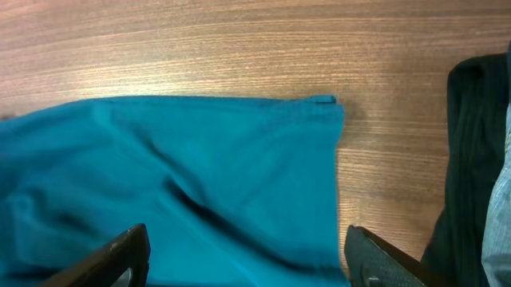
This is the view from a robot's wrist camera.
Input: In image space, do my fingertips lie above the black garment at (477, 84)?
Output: no
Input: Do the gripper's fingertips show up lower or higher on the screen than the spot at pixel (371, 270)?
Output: higher
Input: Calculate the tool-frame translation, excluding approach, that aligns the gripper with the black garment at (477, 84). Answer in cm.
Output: 16.8 centimetres to the right, 3.1 centimetres up
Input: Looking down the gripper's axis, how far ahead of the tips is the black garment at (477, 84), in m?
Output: 0.122 metres
